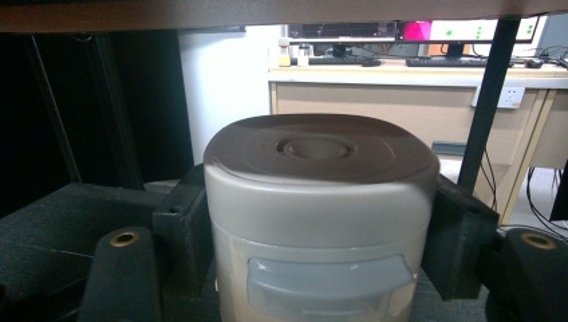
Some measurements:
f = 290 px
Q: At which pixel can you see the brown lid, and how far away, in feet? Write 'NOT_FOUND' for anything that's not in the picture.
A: (315,152), 0.3 feet
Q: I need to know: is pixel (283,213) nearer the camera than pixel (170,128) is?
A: yes
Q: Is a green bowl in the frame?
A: no
